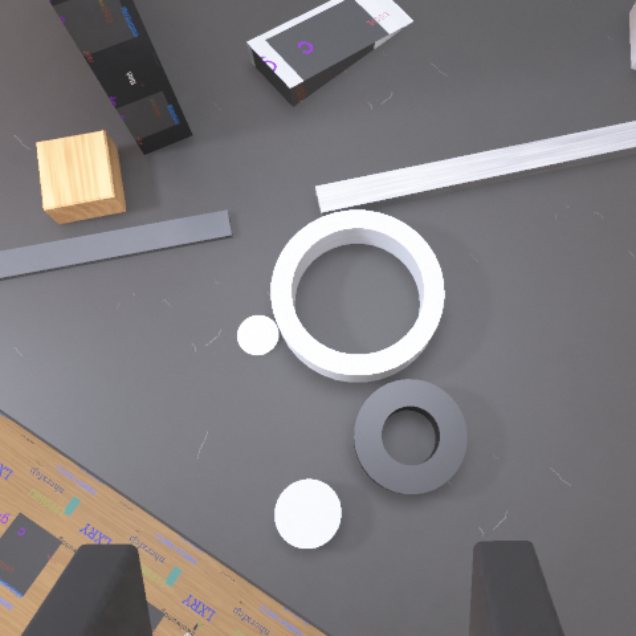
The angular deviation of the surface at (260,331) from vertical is 90 degrees.
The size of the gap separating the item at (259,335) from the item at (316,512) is 76 mm.
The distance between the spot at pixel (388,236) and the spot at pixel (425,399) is 98 mm.
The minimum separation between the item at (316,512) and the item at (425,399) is 20 mm.
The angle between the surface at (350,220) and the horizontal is 1 degree.
